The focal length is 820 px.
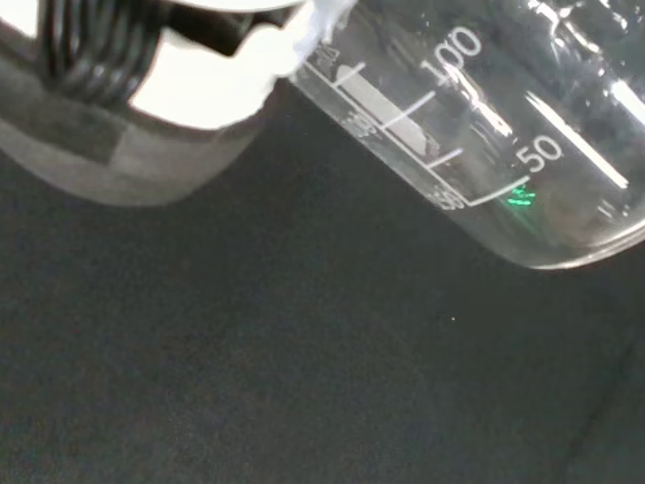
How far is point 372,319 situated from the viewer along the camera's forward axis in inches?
11.92

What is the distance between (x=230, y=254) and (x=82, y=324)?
0.172 feet

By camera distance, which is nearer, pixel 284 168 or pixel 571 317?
pixel 284 168

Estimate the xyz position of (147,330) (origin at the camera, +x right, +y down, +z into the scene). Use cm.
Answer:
(-5.8, 2.9, 27.4)

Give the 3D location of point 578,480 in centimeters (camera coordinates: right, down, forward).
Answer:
(10.7, 10.0, 34.5)

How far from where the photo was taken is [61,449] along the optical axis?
0.270 metres

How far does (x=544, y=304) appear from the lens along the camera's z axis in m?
0.328

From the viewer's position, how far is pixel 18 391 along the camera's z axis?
26.3cm

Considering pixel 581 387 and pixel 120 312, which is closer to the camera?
pixel 120 312

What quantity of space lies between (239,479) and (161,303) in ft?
0.229

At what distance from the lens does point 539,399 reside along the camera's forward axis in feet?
1.093

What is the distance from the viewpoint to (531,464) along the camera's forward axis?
1.100 feet

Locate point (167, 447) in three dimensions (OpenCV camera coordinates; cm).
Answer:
(-5.2, 6.9, 28.2)

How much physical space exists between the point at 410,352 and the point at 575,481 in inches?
3.90

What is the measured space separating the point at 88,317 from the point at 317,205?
85 mm

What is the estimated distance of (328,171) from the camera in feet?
0.947

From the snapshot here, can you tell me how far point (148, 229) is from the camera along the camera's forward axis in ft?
0.886

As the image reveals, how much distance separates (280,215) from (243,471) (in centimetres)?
9.1

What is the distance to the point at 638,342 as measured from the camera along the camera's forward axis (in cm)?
34.7

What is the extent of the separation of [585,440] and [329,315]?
13.0 centimetres
